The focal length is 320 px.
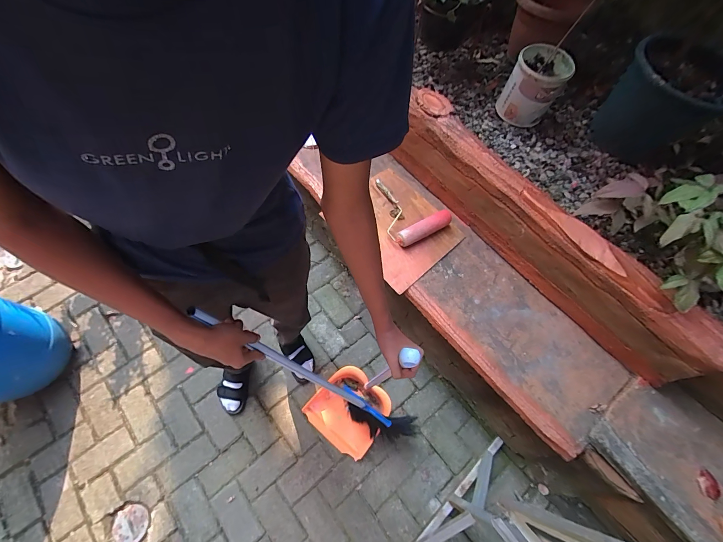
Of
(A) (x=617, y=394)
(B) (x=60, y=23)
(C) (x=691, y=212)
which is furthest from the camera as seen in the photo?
(A) (x=617, y=394)

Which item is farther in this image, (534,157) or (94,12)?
(534,157)

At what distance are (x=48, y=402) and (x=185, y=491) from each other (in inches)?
26.80

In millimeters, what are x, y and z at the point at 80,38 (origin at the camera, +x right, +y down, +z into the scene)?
(-145, -120, 163)

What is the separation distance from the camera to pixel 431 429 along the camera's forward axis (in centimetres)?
130.3

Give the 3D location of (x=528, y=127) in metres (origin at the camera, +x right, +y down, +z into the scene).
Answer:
(0.625, -0.538, 1.183)

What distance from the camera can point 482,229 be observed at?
48.56 inches

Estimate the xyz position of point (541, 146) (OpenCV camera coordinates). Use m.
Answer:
(0.654, -0.452, 1.147)

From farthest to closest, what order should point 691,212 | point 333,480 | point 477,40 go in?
point 477,40 > point 333,480 > point 691,212

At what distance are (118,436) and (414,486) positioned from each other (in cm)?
116.0

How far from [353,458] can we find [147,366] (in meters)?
0.941

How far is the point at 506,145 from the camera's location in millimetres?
1152

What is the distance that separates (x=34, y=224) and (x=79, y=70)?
0.259 m

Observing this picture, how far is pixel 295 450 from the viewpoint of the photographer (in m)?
1.229

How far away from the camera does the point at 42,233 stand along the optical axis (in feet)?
1.120

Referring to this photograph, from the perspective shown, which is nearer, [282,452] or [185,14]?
[185,14]

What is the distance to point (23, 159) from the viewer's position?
0.212m

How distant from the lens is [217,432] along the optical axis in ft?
4.101

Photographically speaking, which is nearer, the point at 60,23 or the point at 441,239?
the point at 60,23

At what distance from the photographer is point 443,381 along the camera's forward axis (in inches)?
55.12

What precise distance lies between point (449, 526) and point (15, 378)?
150.2 cm

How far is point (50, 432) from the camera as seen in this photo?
1.231 metres

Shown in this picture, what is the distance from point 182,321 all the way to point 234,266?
0.348 feet
